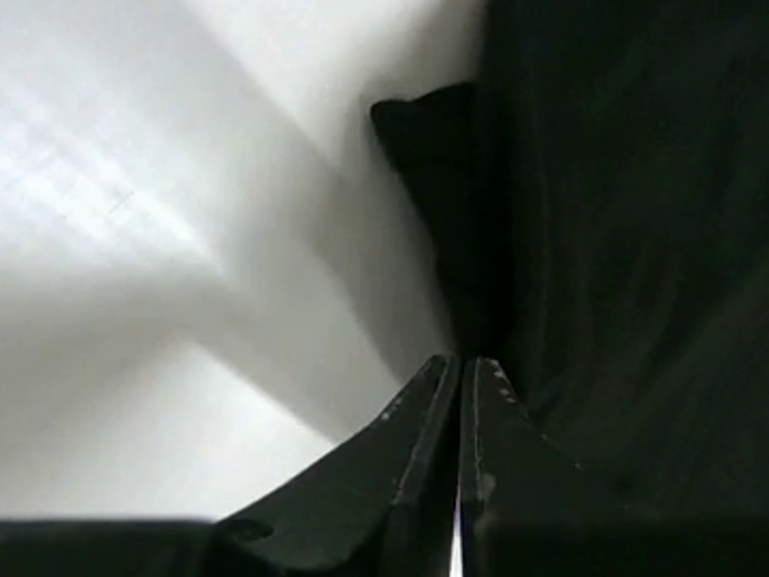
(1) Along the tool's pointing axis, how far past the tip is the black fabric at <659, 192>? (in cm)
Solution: Approx. 11.5 centimeters
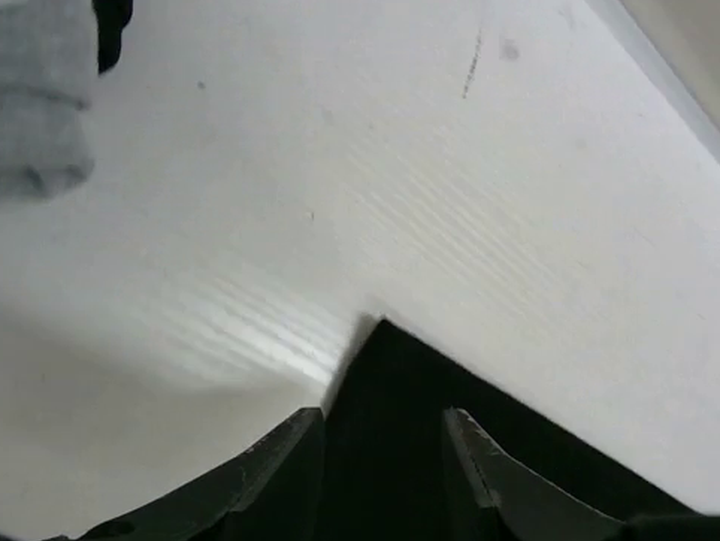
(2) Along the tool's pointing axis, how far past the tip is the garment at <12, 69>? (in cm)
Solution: Approx. 2.2 centimeters
